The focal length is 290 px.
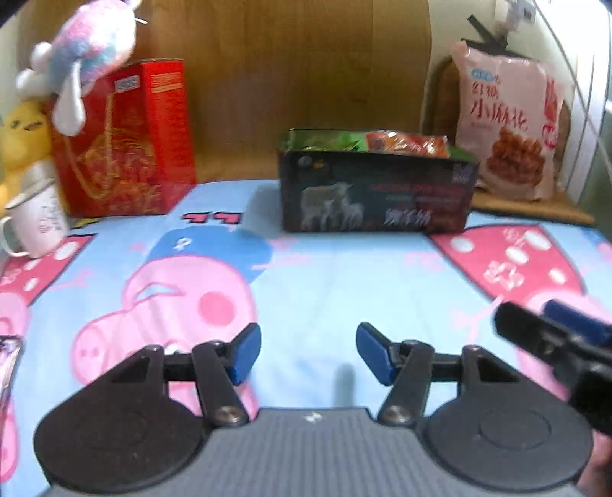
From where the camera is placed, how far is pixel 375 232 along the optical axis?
0.281 meters

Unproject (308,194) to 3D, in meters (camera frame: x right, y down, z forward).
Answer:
(-0.004, -0.063, 0.257)

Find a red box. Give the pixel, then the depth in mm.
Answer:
(126, 142), 262 mm

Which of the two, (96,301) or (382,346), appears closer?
(382,346)

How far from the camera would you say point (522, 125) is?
301mm

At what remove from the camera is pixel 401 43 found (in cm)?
29.8

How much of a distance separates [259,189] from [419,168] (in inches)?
8.36

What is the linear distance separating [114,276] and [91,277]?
31 mm

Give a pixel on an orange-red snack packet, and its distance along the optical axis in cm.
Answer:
(406, 143), 26.1 cm

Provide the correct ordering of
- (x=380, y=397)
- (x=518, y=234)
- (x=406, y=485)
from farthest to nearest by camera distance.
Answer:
1. (x=518, y=234)
2. (x=380, y=397)
3. (x=406, y=485)

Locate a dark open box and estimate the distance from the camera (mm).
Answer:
(377, 199), 259 mm

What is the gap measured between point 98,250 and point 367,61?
1.394 ft

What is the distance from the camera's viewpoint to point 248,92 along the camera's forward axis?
1.145ft

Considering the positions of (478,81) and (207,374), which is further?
(478,81)

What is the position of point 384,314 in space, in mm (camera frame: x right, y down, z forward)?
(51, 37, 197)

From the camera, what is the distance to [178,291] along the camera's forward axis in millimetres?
213

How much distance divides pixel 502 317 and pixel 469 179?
189 millimetres

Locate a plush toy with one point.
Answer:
[84,57]

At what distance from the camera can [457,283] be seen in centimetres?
22.0

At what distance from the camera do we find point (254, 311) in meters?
0.200

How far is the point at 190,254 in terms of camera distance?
0.250 m
